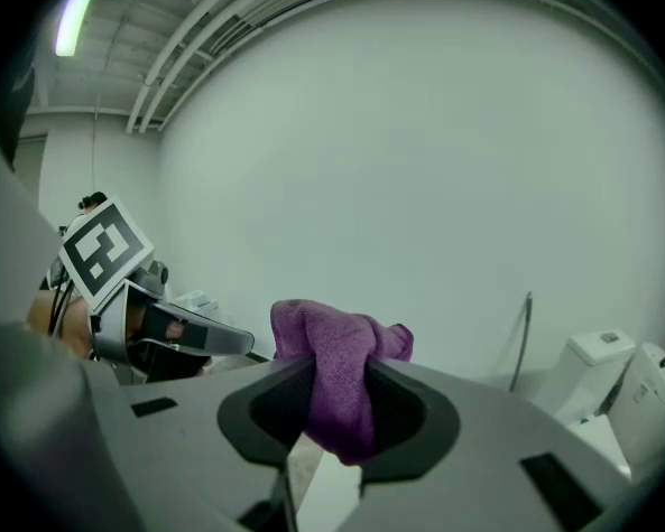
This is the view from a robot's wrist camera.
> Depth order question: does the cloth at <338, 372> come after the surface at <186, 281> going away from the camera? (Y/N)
N.
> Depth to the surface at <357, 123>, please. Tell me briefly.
About 59.1 cm.
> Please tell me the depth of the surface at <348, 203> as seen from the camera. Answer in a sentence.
I'd say 69.3 cm.
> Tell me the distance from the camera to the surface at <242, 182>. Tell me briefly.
Looks like 90.6 cm.
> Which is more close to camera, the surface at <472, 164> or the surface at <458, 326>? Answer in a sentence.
The surface at <472, 164> is nearer the lens.
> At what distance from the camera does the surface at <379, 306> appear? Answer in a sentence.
It's about 73.7 cm away.
